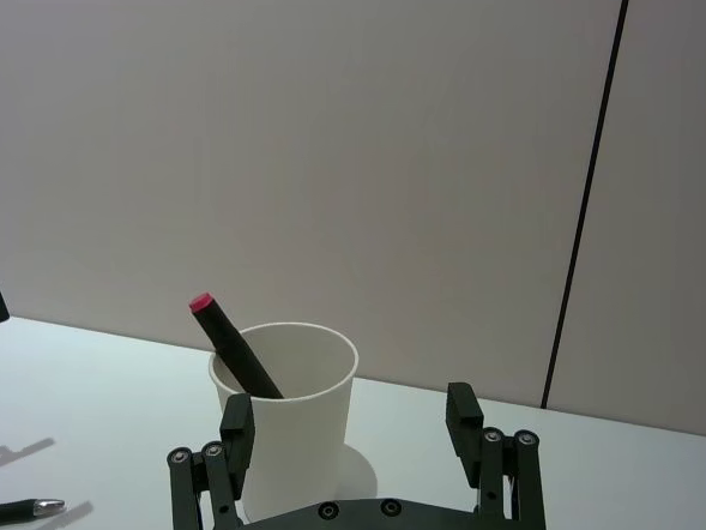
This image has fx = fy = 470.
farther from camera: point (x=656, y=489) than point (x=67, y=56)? No.
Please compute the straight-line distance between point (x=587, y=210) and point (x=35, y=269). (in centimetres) 56.5 centimeters.
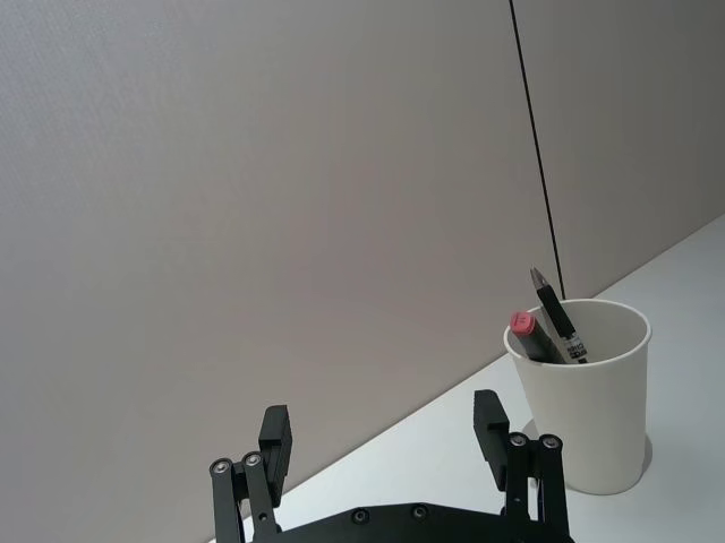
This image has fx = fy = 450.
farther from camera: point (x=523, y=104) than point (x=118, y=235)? Yes.
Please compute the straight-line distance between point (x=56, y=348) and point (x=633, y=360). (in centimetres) 36.9 centimeters.
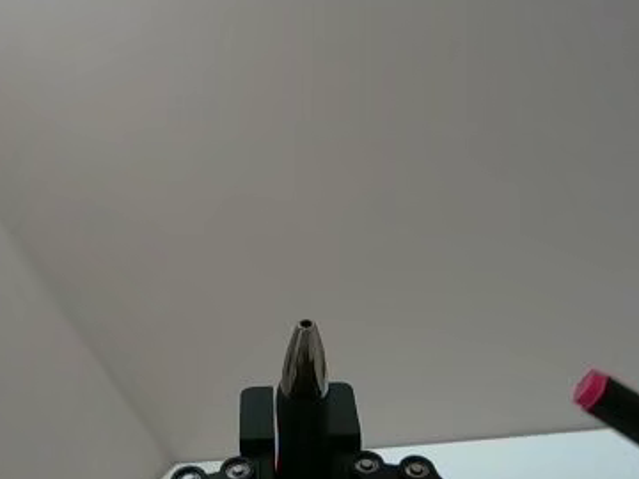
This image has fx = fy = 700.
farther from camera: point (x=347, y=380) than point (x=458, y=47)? Yes.
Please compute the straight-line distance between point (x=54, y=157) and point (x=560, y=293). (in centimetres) 49.5 centimeters.
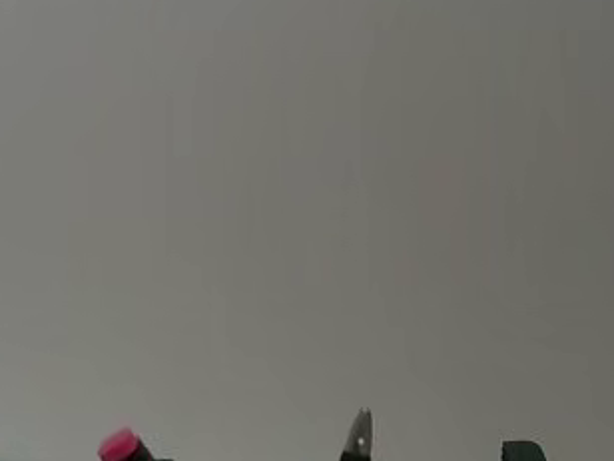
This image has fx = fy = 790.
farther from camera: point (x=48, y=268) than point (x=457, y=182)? Yes.
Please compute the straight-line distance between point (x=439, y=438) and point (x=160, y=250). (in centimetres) 18.4 centimeters.
